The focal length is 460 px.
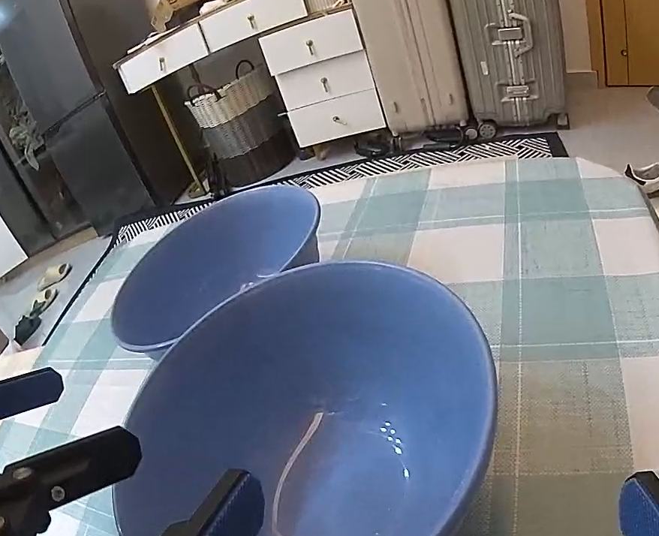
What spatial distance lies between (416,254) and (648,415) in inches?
8.85

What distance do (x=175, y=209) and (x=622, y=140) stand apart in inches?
72.63

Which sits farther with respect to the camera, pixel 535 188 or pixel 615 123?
pixel 615 123

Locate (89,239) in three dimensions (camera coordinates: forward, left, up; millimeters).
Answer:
(2340, 1363, 212)

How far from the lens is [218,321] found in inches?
9.26

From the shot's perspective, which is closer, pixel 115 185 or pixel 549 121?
pixel 549 121

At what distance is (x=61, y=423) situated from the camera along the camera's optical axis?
40.1cm

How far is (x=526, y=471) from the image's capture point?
0.658 feet

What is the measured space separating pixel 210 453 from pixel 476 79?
153.8 centimetres

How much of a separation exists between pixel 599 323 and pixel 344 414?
0.171 meters

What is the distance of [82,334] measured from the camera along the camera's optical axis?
513 mm

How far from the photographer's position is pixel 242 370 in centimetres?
23.9

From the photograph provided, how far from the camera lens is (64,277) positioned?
83.39 inches

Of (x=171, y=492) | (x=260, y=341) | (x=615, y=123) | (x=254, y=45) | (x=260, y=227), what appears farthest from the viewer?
(x=254, y=45)

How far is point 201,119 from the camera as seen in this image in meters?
1.805

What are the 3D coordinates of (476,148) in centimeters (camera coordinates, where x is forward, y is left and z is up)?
(151.1, -48.9, 43.0)

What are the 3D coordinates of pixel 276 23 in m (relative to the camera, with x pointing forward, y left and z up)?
(1.488, 0.235, 0.879)

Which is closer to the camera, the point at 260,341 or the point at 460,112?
the point at 260,341

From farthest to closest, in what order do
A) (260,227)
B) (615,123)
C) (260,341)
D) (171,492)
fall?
(615,123), (260,227), (260,341), (171,492)

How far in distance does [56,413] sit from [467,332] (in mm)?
453

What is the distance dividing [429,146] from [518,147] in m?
0.326

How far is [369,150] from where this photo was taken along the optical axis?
1731 mm

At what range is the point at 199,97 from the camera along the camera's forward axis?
1.727 m
